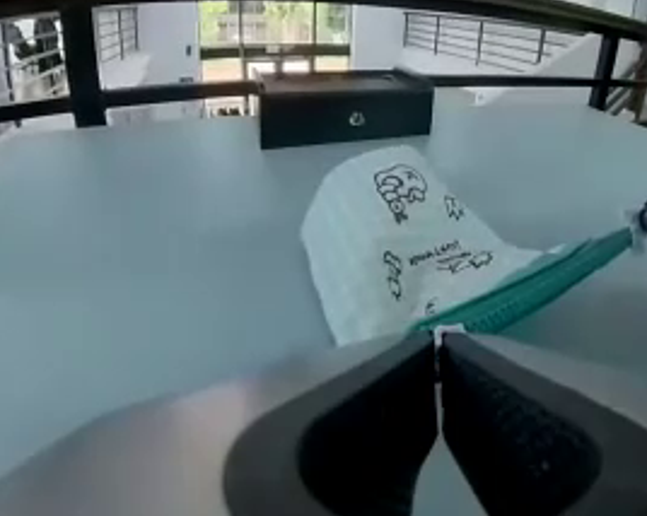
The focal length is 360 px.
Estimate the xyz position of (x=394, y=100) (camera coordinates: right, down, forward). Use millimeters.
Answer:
(90, -214, 460)

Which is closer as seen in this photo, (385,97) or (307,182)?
(307,182)

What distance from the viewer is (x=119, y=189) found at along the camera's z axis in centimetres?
39.0

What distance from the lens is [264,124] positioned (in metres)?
0.44

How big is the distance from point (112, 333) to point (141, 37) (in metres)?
6.88

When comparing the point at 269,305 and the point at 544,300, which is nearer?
the point at 544,300

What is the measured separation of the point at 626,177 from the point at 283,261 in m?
0.46

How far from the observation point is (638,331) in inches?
7.70

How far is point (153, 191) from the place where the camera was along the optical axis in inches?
15.13

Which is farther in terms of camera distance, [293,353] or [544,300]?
[293,353]

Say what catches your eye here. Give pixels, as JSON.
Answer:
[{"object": "zipper", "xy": [534, 283]}, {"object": "pouch", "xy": [389, 225]}]

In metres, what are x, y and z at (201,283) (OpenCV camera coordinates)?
(-0.087, 0.019, 0.275)

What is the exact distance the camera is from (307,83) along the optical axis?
1.541ft

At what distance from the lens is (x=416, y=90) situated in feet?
1.52

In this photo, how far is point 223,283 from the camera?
0.28 m

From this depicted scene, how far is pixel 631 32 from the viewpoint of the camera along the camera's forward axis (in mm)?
758

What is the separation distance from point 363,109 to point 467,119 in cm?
23.3

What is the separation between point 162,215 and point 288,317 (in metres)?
0.18
